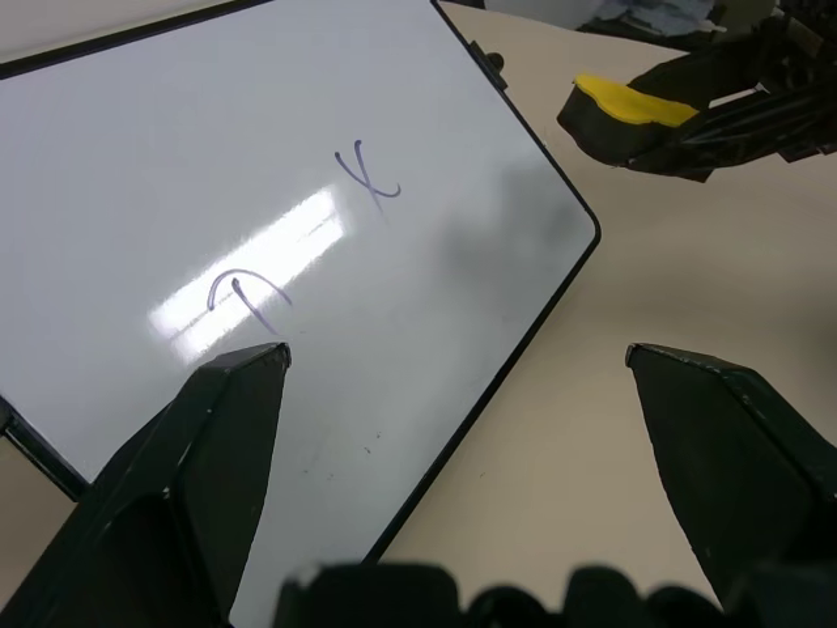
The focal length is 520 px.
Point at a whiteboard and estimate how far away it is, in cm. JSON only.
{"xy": [304, 173], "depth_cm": 21.0}
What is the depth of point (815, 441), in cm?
6.5
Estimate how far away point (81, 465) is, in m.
0.14
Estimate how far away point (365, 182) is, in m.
0.23
